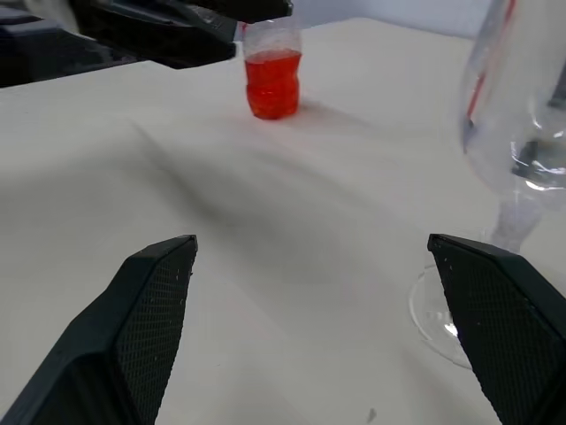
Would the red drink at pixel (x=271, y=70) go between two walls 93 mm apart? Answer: yes
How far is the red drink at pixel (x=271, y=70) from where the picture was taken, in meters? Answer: That's 0.373 m.
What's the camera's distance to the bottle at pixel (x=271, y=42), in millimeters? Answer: About 360 mm.
